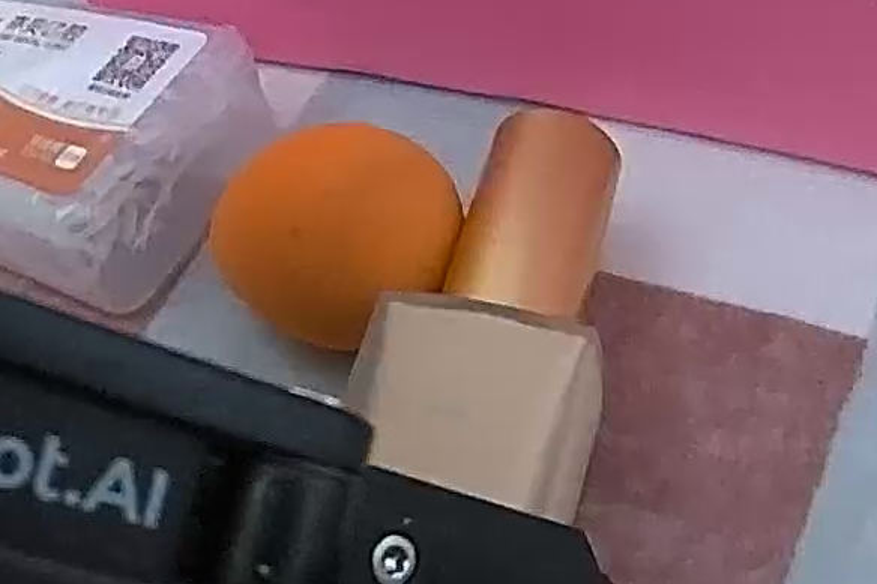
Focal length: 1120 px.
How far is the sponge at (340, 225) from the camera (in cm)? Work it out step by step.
Actual size ≈ 4.2 cm
Endpoints: (239, 300), (434, 157)
Size in pixels = √((434 − 239)² + (300 − 157)²) = 242 px
Depth = focal length × actual size / size in pixels = 1120 × 4.2 / 242 = 19.4 cm
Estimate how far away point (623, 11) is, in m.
0.19
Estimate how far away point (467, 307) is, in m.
0.15
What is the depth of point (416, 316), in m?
0.15
